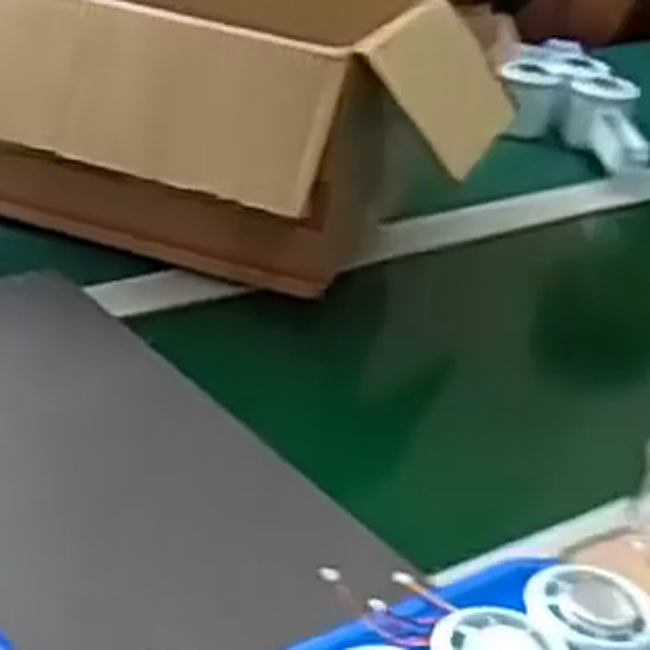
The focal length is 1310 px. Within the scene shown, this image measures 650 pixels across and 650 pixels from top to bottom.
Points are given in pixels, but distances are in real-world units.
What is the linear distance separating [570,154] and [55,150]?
1.965 ft

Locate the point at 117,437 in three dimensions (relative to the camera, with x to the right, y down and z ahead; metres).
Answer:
(-0.126, 0.068, 0.786)

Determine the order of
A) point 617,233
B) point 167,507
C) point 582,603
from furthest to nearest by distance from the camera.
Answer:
point 617,233
point 167,507
point 582,603

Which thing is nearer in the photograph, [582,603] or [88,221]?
[582,603]

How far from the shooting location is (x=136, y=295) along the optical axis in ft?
3.074

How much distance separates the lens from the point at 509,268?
2018 millimetres

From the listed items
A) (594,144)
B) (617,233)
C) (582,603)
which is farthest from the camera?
(617,233)

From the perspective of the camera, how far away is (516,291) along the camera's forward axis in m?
2.034

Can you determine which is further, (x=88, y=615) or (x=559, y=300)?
(x=559, y=300)

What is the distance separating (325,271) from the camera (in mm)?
906

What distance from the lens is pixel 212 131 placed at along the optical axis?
2.828 feet

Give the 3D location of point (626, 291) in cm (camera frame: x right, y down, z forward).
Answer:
(44.8, -4.7, 201.8)

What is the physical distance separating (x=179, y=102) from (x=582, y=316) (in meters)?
1.287

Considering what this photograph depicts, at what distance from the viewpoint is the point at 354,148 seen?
900 mm

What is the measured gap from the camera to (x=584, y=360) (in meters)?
2.081

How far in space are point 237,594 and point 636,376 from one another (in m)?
1.466

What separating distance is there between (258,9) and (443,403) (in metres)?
1.158

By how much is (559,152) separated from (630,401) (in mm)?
886

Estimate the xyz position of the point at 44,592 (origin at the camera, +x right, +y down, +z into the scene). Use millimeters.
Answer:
(-173, 165, 789)

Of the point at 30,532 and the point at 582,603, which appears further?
the point at 30,532

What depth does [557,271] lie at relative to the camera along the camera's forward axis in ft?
6.618

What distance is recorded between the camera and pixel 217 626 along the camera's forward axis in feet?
2.366

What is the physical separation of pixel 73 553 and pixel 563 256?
4.418 ft
